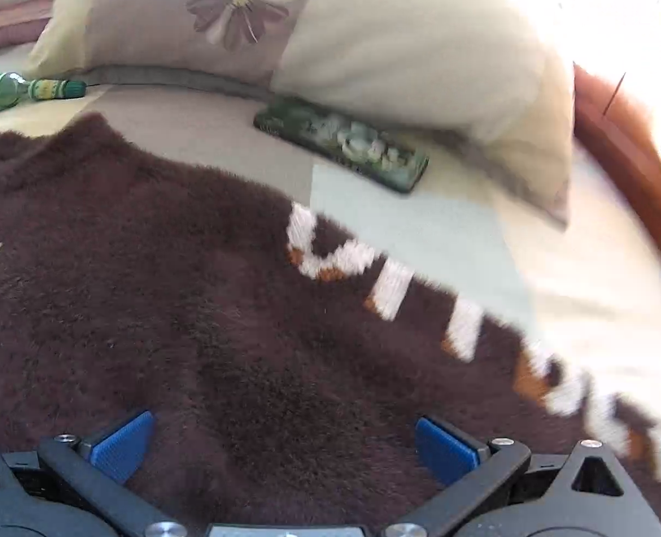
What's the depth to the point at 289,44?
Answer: 35.3 centimetres.
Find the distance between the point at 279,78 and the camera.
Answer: 37.9 centimetres.
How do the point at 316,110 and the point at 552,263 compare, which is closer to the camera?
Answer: The point at 552,263.
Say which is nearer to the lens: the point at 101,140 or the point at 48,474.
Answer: The point at 48,474.
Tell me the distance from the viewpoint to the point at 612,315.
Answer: 29.8 centimetres.
